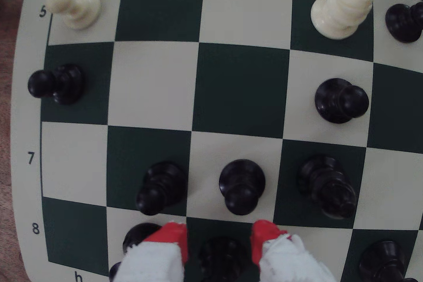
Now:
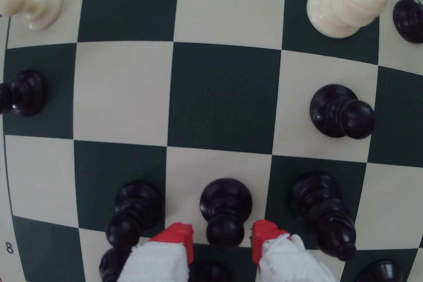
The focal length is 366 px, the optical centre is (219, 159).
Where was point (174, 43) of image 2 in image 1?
[200, 44]
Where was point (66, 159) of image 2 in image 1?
[99, 143]
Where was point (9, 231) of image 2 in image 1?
[37, 212]
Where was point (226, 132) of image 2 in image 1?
[243, 119]
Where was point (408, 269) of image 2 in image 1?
[409, 250]
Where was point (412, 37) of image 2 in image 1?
[403, 37]
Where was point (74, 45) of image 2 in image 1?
[111, 44]
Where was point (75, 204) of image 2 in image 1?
[106, 184]
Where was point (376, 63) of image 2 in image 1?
[371, 60]
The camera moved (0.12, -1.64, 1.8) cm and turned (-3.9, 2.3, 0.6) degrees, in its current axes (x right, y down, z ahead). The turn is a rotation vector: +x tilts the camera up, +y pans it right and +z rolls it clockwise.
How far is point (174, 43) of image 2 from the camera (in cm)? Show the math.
In image 1: (200, 44)
Lens distortion: too large to triangulate
Depth ≈ 11.5 cm
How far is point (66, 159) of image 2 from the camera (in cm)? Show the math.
In image 1: (99, 143)
Lens distortion: too large to triangulate
Depth ≈ 12.7 cm
